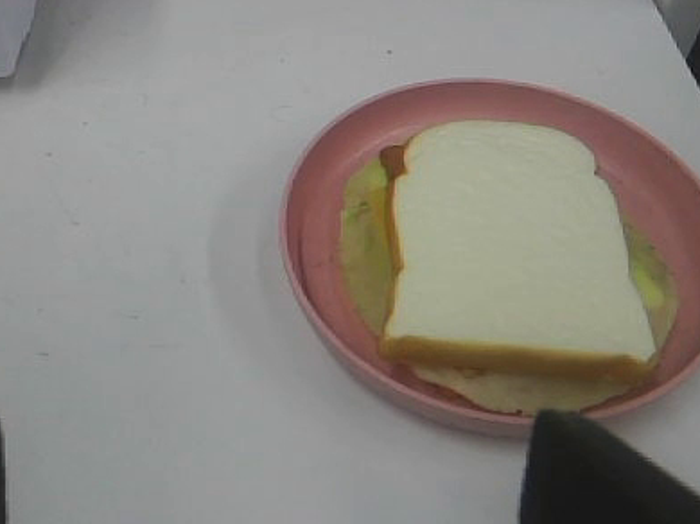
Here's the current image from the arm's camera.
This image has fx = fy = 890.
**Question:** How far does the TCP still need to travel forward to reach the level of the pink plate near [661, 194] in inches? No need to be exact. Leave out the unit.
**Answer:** 13

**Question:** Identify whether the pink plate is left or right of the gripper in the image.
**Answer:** right

